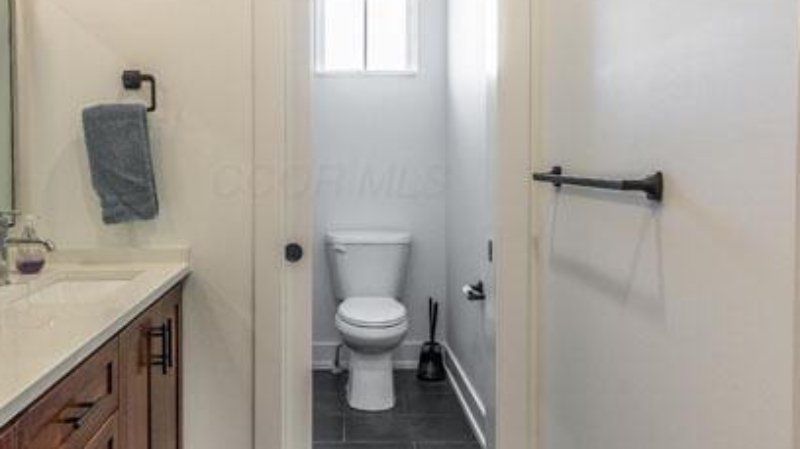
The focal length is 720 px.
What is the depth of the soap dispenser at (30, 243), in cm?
203.7
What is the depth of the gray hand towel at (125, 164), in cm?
217.8
